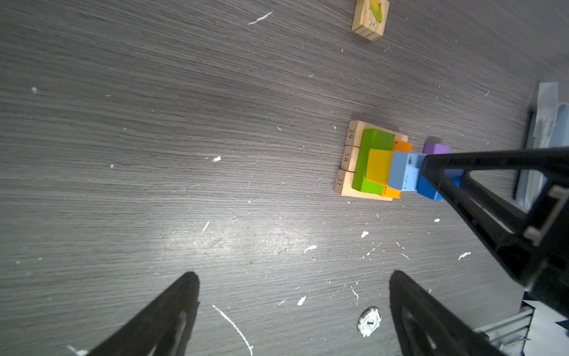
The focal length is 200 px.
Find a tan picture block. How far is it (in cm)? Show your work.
Location: (350, 151)
Opposite edges: (347, 170), (352, 146)
Size in the image = √((352 − 347)² + (170 − 146)²) = 25 px
Physical size ≈ 2.5 cm
Depth = focal length × physical size / size in the image = 200 × 2.5 / 25 = 20.0 cm
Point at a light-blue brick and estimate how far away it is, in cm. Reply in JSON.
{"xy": [406, 162], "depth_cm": 15.5}
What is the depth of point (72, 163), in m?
0.138
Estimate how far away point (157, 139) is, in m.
0.154
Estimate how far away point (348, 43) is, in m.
0.201
